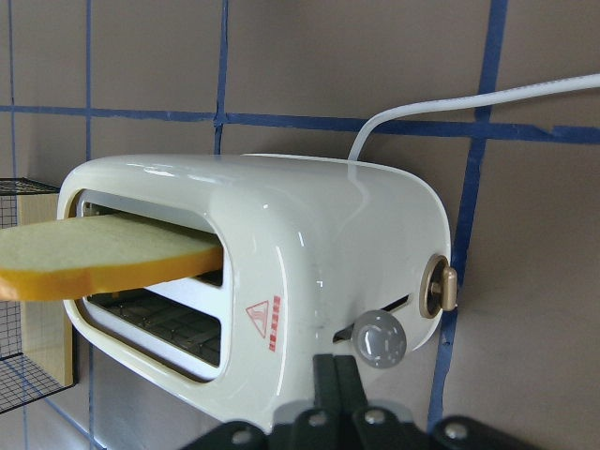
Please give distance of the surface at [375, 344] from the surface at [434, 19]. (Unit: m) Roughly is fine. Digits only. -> 0.22
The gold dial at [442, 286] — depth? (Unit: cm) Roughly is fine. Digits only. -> 26
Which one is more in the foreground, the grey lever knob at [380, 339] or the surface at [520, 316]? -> grey lever knob at [380, 339]
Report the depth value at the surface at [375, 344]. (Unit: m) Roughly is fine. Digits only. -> 0.18
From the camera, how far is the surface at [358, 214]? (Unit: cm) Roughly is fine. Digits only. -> 21
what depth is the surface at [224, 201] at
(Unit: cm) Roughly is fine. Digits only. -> 19
